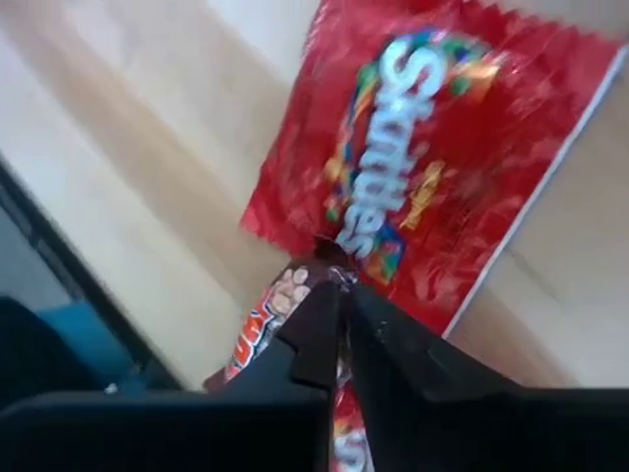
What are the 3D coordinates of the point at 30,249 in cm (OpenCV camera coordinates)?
(-15.4, 0.7, 22.8)

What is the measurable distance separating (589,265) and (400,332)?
5.1 centimetres

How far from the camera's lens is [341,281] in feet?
0.360

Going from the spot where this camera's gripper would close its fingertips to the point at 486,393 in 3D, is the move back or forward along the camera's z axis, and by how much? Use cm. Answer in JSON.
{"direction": "back", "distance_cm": 5.2}

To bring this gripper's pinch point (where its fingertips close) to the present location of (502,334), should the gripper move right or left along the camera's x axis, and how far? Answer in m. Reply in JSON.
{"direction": "right", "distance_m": 0.039}

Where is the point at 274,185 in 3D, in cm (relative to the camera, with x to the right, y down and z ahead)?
(-1.1, -1.5, 12.3)

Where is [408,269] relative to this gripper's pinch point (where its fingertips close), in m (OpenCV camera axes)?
(0.014, -0.009, 0.001)

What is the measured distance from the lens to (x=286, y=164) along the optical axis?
0.387 feet

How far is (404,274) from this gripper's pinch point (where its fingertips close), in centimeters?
1.6

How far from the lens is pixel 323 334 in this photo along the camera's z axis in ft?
0.248

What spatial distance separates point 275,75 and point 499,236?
0.074 m

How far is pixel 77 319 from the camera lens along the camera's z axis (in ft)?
0.736

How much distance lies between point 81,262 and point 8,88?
0.281ft

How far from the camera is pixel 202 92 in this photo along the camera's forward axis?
0.444 feet

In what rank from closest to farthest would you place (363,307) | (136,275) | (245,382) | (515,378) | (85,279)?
(245,382), (363,307), (515,378), (136,275), (85,279)

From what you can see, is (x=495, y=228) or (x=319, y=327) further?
(x=495, y=228)

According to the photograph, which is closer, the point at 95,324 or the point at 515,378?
the point at 515,378

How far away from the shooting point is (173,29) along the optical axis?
133 millimetres

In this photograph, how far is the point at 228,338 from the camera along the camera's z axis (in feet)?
0.545

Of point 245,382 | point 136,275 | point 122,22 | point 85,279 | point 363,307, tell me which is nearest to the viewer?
point 245,382

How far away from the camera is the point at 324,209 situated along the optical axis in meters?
0.114

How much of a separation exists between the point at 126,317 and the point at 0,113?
0.379 feet

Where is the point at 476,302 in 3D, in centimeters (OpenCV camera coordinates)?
(4.2, 1.7, 11.1)

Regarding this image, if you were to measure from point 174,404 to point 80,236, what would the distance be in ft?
0.626

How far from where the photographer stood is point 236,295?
6.17 inches

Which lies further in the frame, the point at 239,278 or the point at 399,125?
the point at 239,278

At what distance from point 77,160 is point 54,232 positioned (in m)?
0.051
